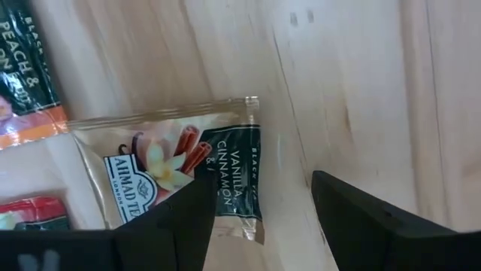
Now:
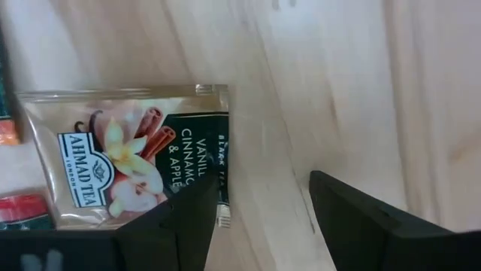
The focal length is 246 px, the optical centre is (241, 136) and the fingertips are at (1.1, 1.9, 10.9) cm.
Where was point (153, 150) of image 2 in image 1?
[192, 164]
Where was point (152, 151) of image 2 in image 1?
[191, 166]
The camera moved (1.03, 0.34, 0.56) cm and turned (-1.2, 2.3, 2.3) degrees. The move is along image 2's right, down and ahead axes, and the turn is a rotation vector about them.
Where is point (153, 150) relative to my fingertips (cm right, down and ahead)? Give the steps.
Same point in image 1: (192, 164)
Lens distortion: small
Corrected for the turn = (192, 164) rotated by (1.2, -2.3, -2.3) degrees = (183, 161)
Parallax in x = 183 − 153 = 30 px
Pixels from centre = 183 − 241 = -58 px
Depth = (focal length × move right − pixels from centre × move ahead) / parallax = (246 × 1.03 − (-58) × 0.56) / 30 = (253.38 − (-32.48)) / 30 = 285.86 / 30 = 9.5 cm
Right of the camera = (x − centre x) × depth / focal length = (153 − 241) × 9.5 / 246 = -3.4 cm
Down from the camera = (y − centre y) × depth / focal length = (150 − 136) × 9.5 / 246 = 0.5 cm
From the fingertips = (right, down, depth) − fingertips = (-3.4, 0.5, 9.5) − (1.1, 1.9, 10.9) = (-4.5, -1.4, -1.4) cm
Between the fingers? maybe
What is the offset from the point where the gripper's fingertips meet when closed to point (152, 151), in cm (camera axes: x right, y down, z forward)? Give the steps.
Same point in image 1: (191, 166)
Lens distortion: small
Corrected for the turn = (191, 166) rotated by (1.2, -2.3, -2.3) degrees = (182, 163)
Parallax in x = 182 − 152 = 30 px
Pixels from centre = 182 − 241 = -59 px
Depth = (focal length × move right − pixels from centre × move ahead) / parallax = (246 × 1.03 − (-59) × 0.56) / 30 = (253.38 − (-33.04)) / 30 = 286.42 / 30 = 9.5 cm
Right of the camera = (x − centre x) × depth / focal length = (152 − 241) × 9.5 / 246 = -3.4 cm
Down from the camera = (y − centre y) × depth / focal length = (151 − 136) × 9.5 / 246 = 0.6 cm
From the fingertips = (right, down, depth) − fingertips = (-3.4, 0.6, 9.5) − (1.1, 1.9, 10.9) = (-4.5, -1.3, -1.4) cm
Between the fingers? maybe
